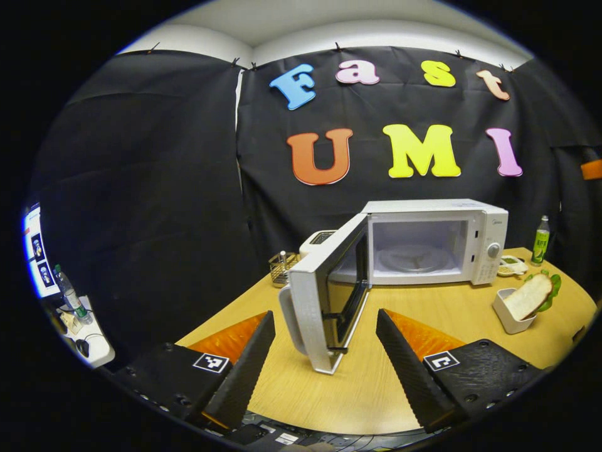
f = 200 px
From the camera's viewpoint, is point <379, 284> closer in than the wooden bench at <451, 313>?
[A] No
[B] Yes
A
For the log: distance between point <186, 129> and the white microwave oven at <432, 242>?
[A] 0.509 m
[B] 1.101 m
B
From the camera, how far is the white microwave oven at <432, 242>?
[A] 0.291 m
[B] 0.560 m
B
Point <262, 269> vs point <186, 129>: is the first one nearer the camera?
[A] Yes
[B] No
B
